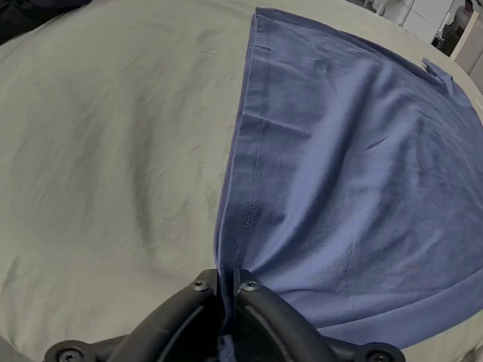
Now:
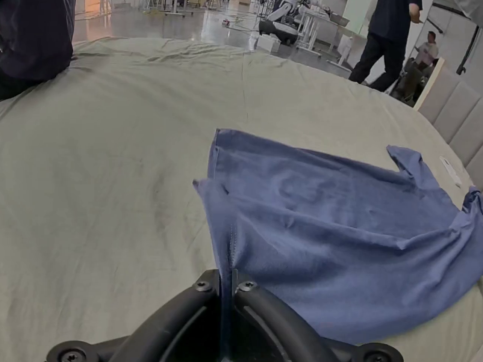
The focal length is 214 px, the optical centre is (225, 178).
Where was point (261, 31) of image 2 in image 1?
out of view
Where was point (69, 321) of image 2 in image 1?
[85, 142]
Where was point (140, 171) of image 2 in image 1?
[184, 32]
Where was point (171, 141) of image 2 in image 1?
[215, 18]
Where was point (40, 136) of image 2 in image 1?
[79, 29]
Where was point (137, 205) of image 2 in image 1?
[182, 49]
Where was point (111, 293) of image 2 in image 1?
[145, 107]
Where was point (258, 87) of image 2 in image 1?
[295, 1]
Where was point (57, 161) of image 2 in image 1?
[97, 37]
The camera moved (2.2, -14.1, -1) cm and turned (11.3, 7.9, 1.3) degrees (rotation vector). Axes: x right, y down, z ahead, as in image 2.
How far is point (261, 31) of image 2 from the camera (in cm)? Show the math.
Match in image 1: out of view, so can't triangulate
Depth by eye: about 315.8 cm
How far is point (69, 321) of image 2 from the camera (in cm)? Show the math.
Match in image 1: (85, 142)
Lens distortion: too large to triangulate
Depth by eye: about 14.4 cm
